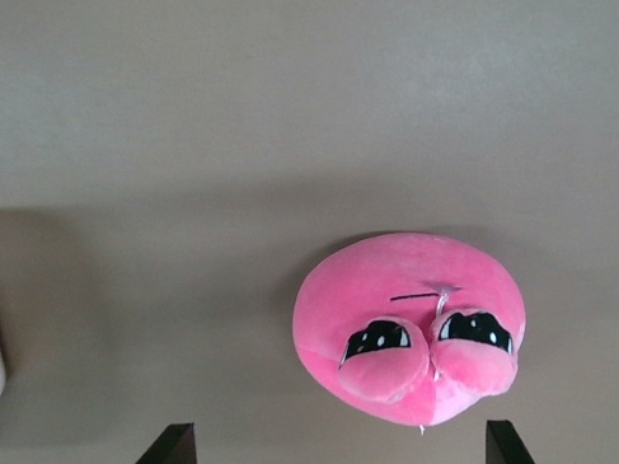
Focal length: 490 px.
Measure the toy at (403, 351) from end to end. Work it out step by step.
Real span ≈ 14.6 cm
Opposite edges: (391, 421), (425, 234)
Span in the image = √((425 - 391)² + (421 - 234)²) = 190 px
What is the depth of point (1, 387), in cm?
48.8
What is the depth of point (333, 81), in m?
0.428
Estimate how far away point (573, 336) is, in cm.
48.3
